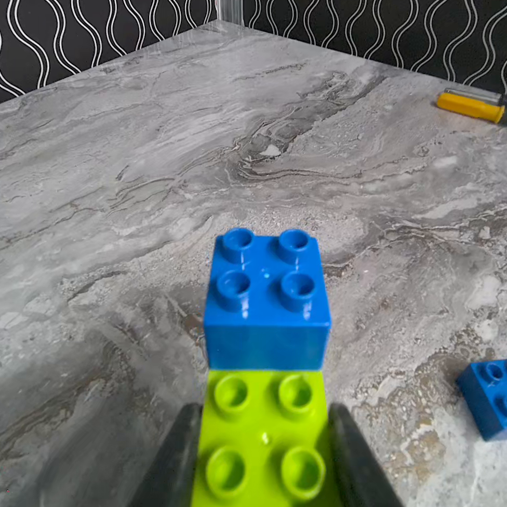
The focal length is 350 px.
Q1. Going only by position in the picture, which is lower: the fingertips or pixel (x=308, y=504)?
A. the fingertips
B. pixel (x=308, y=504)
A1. B

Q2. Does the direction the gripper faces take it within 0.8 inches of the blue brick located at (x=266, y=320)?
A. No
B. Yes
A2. A

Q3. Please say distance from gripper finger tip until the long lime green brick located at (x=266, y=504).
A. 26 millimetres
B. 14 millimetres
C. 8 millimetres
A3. A

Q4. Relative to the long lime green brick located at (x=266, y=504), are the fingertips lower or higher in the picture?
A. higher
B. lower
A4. A

